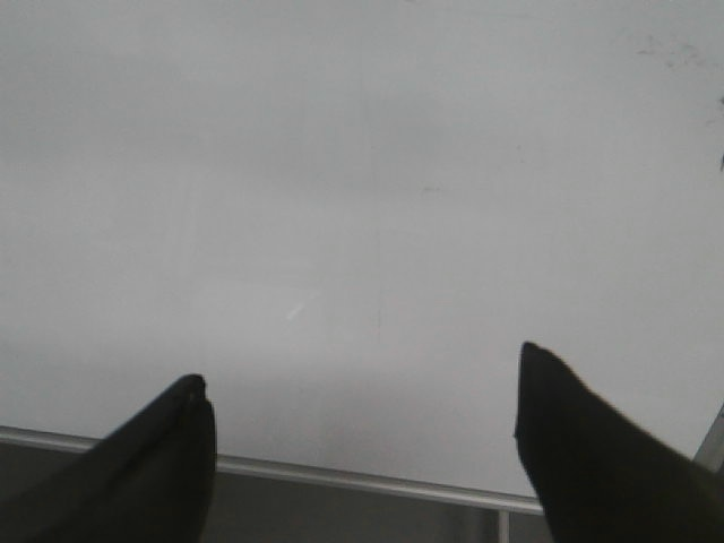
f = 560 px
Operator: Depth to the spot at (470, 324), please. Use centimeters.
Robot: approx. 36.5 cm
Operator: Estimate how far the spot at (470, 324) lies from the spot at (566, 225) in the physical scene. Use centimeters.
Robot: approx. 8.7 cm
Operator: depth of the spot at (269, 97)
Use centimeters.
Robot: approx. 30.5 cm
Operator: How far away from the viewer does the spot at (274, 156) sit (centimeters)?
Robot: approx. 32.1 cm
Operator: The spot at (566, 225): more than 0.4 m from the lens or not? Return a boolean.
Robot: false
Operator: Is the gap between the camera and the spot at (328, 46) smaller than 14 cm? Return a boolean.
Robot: false
